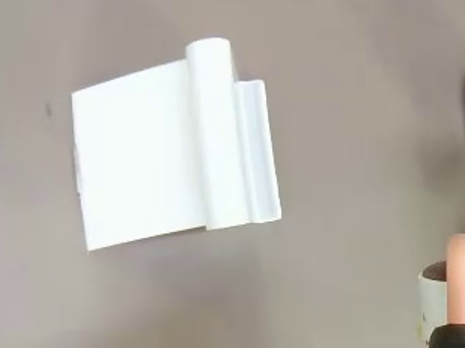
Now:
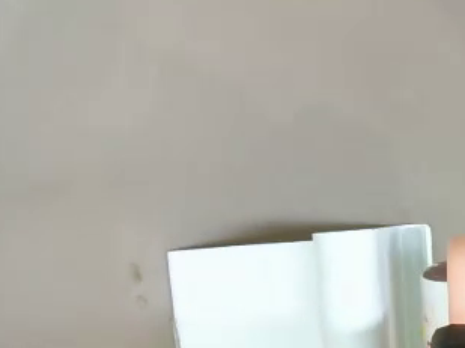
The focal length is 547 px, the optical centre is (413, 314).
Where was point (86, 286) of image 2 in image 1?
[9, 119]
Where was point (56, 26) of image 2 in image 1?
out of view
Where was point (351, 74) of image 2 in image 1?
out of view
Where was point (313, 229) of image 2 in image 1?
hidden
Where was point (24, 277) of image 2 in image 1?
out of view
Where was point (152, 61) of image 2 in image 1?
out of view
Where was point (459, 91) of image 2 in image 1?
out of view
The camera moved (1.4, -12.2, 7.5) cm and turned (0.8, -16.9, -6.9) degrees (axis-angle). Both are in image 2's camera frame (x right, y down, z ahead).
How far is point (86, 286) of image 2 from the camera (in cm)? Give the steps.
In image 1: (9, 119)
Lens distortion: too large to triangulate
Depth ≈ 23.0 cm
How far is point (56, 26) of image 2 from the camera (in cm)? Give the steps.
In image 1: out of view, so can't triangulate
Depth ≈ 20.1 cm
